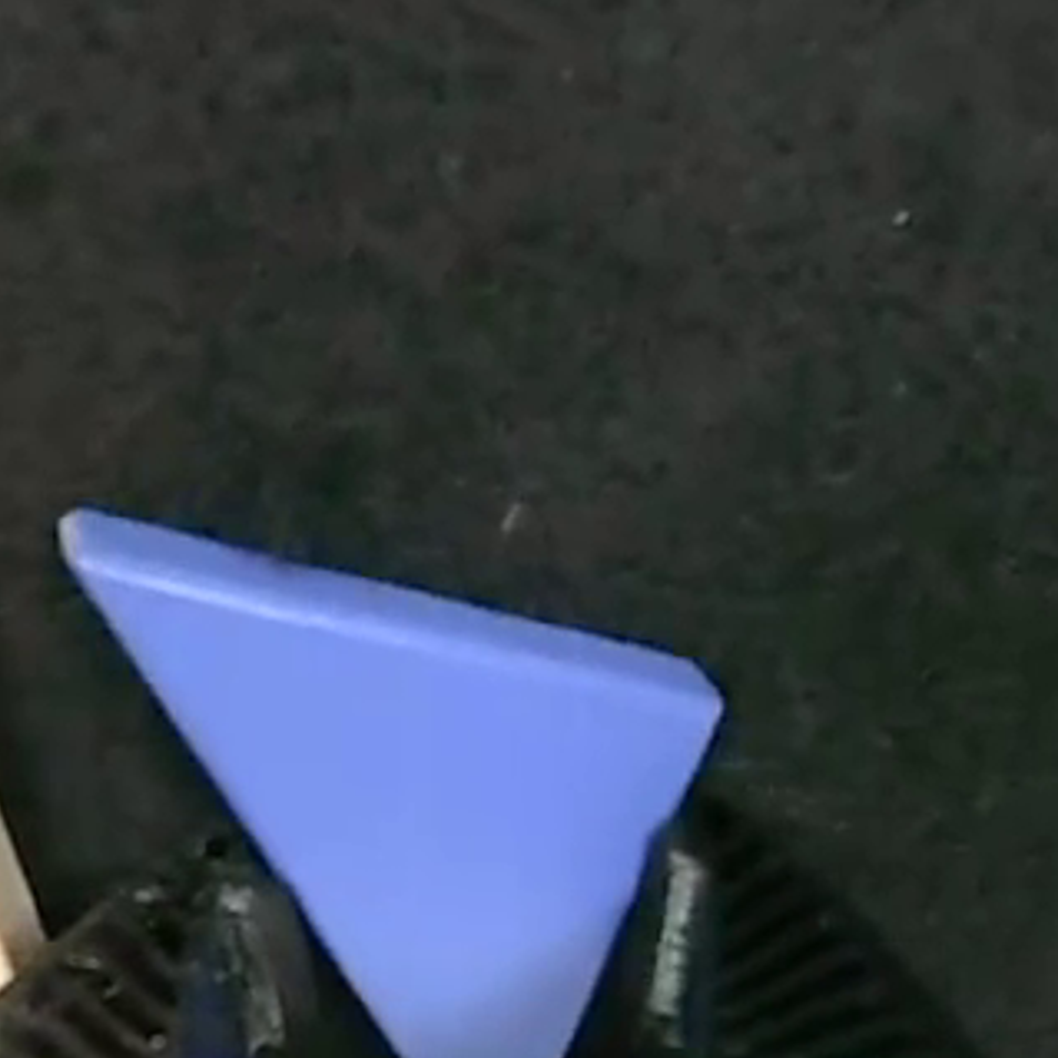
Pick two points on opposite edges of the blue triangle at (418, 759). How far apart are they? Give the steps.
Real size ≈ 3.1 cm
Edge pixels: (270, 860), (599, 637)
Size in pixels = √((599 - 270)² + (860 - 637)²) = 397 px
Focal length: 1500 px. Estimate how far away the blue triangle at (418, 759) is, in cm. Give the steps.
Distance = focal length × real size / size in pixels = 1500 × 3.1 / 397 = 11.7 cm
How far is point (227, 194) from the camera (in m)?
0.102
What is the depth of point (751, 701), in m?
0.124
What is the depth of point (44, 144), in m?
0.099
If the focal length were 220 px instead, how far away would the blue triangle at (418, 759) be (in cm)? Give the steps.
Distance = focal length × real size / size in pixels = 220 × 3.1 / 397 = 1.7 cm
